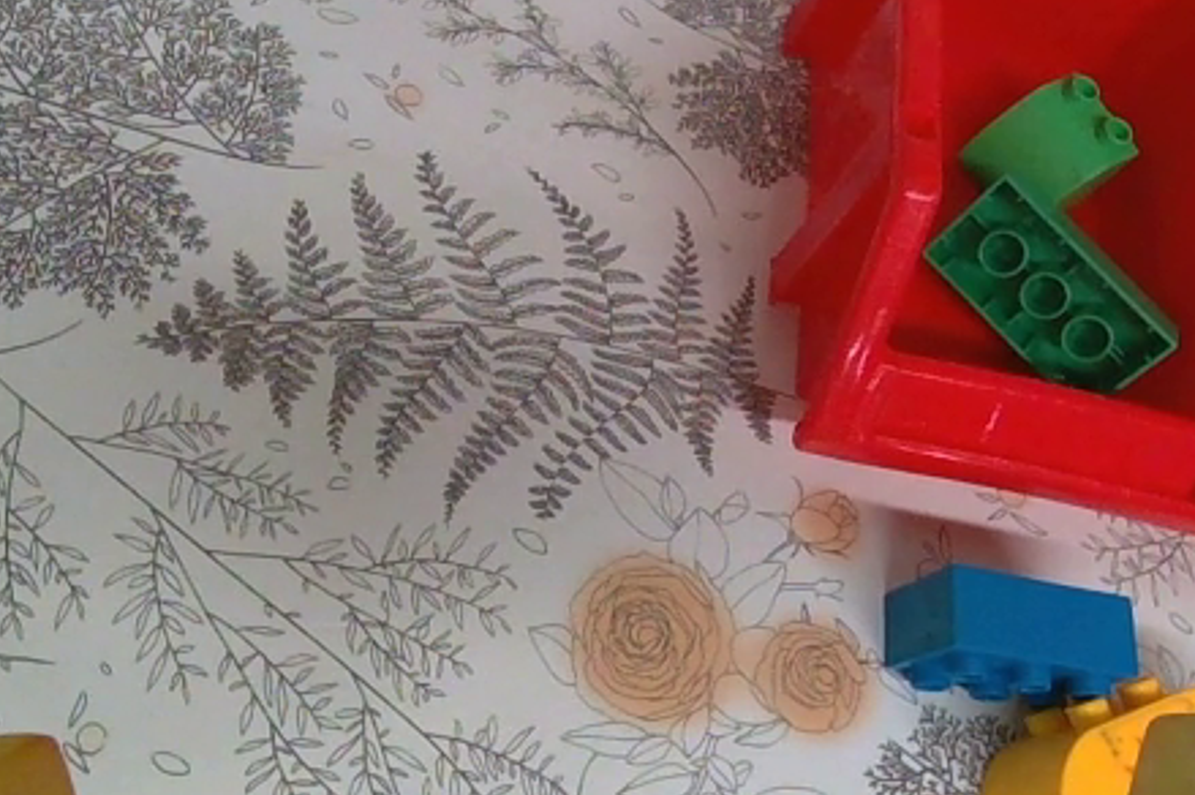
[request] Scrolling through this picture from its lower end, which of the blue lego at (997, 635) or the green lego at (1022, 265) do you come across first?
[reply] the blue lego
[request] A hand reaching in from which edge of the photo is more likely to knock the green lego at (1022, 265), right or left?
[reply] right
